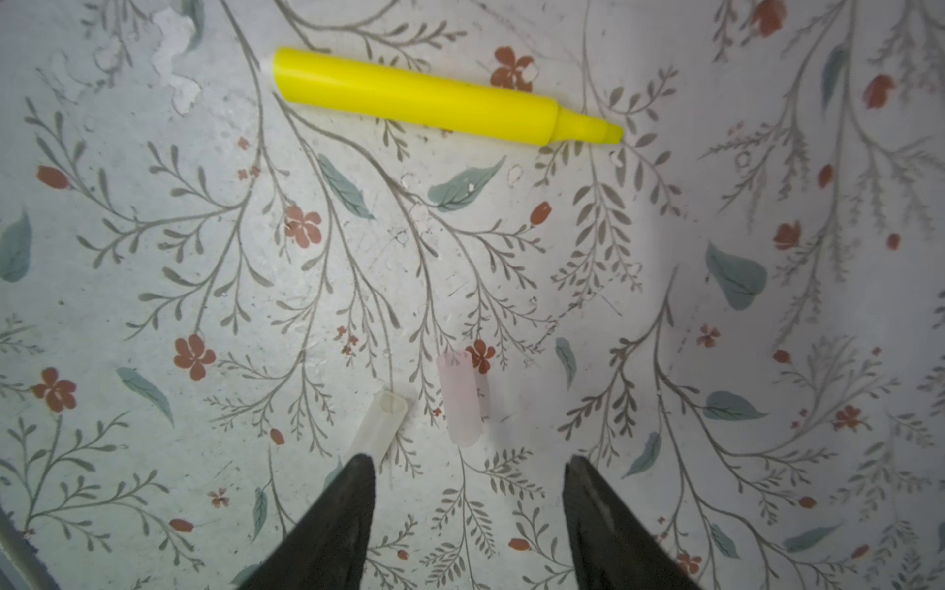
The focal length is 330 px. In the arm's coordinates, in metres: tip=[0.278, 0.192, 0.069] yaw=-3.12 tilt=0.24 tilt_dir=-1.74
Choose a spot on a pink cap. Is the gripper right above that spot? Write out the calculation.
Pink cap: pixel (460, 398)
Where the gripper would land: (460, 381)
Offset right in the picture ≈ 0.000 m
Offset up in the picture ≈ -0.008 m
Picture right, in the arm's axes = (cos(yaw), sin(yaw)) = (cos(-3.12), sin(-3.12)) = (-1.000, -0.022)
Picture up, in the arm's axes = (-sin(yaw), cos(yaw)) = (0.022, -1.000)
Move = offset right · picture right + offset up · picture up = 0.000 · (-1.000, -0.022) + (-0.008) · (0.022, -1.000) = (0.000, 0.008) m
New position = tip + move = (0.278, 0.192) + (0.000, 0.008) = (0.278, 0.200) m
Distance to move = √(0.000² + 0.008²) = 0.008 m
Lined up (within 0.02 m)? 0.008 < 0.02, so yes
